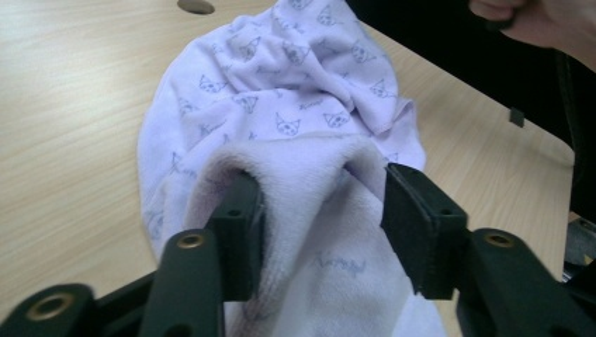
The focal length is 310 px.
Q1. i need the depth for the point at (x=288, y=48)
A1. About 304 millimeters

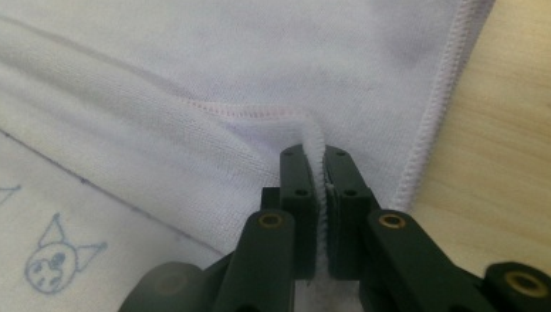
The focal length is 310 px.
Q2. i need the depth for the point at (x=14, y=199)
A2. About 124 millimeters

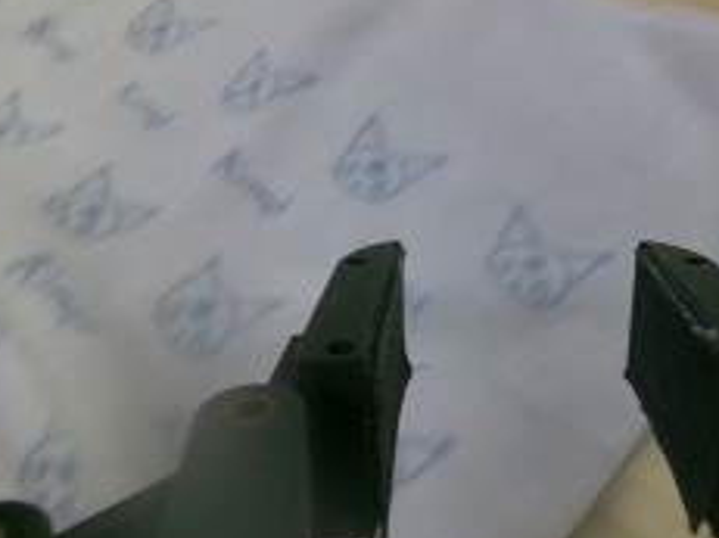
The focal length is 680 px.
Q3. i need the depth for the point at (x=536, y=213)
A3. About 172 millimeters

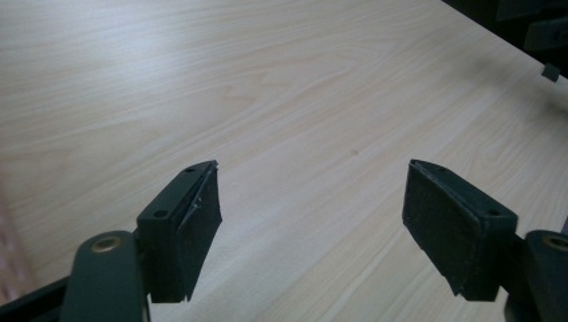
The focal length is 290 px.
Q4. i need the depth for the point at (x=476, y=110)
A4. About 313 millimeters

